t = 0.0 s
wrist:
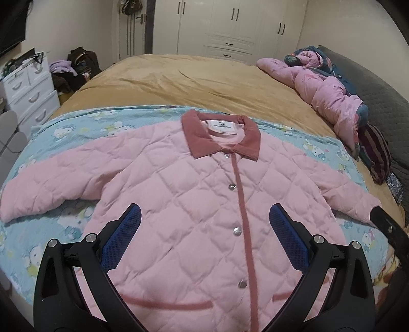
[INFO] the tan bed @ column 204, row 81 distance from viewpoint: 0.776 meters
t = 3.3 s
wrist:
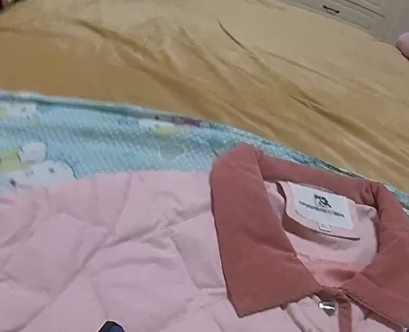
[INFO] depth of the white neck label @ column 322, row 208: 0.336 meters
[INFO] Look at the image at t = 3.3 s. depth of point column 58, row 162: 0.352 meters
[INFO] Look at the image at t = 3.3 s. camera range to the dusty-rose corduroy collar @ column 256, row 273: 0.258 meters
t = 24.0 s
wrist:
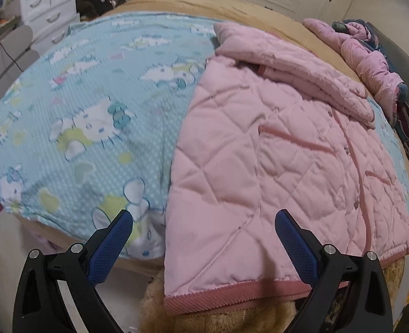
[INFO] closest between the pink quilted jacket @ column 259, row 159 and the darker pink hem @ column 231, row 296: the darker pink hem
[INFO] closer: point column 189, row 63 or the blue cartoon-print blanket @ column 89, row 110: the blue cartoon-print blanket @ column 89, row 110
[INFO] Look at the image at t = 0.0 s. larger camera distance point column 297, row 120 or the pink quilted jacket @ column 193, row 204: point column 297, row 120
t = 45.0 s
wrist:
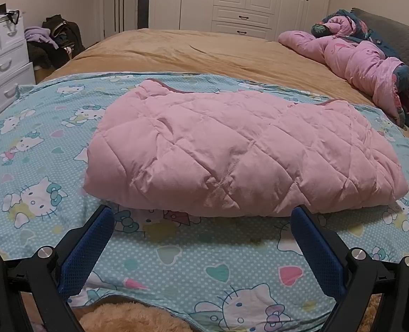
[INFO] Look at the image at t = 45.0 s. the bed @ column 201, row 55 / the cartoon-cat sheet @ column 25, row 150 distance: 0.853 meters
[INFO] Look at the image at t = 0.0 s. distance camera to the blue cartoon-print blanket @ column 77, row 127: 0.401 meters
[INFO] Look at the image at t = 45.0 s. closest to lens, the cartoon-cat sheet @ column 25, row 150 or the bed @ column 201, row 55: the cartoon-cat sheet
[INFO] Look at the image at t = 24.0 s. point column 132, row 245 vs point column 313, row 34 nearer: point column 132, row 245
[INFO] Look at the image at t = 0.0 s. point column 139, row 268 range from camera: 0.182 meters
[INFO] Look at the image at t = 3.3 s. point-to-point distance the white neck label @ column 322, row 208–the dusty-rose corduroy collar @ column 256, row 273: 0.120 meters
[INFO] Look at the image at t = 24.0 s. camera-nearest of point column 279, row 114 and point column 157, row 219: point column 157, row 219
